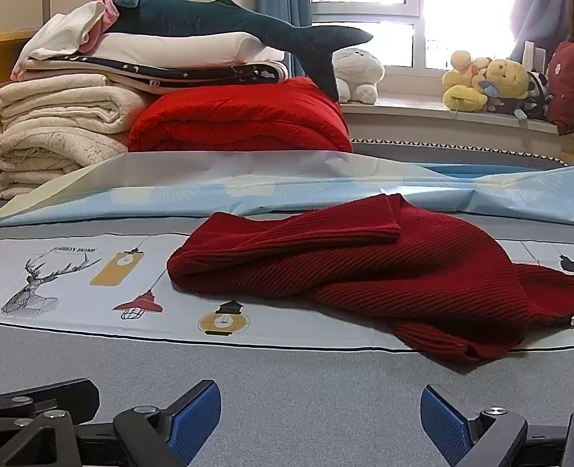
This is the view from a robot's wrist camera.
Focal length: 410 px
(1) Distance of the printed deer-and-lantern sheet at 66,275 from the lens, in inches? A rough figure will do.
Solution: Depth: 26 in.
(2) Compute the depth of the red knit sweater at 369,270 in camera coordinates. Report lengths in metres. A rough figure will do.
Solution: 0.50 m.
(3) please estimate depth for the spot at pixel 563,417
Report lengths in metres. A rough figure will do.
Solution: Around 0.31 m.
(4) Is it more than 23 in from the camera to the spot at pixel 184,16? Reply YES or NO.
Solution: YES
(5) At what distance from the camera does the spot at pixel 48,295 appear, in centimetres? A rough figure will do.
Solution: Roughly 60 cm from the viewpoint.
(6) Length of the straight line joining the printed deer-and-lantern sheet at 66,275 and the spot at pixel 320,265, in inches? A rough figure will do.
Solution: Approximately 18 in.
